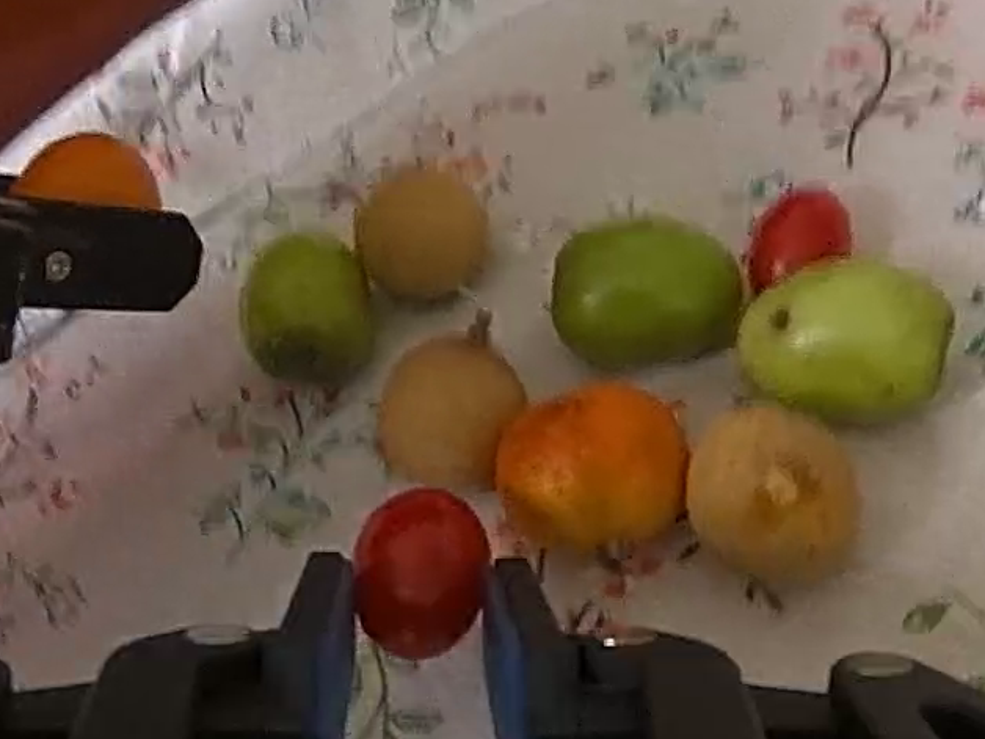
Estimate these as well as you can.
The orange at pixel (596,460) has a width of 1.2 in.
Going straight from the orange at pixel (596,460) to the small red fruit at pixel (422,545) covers 2.1 in.
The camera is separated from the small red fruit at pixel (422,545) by 5.4 in.
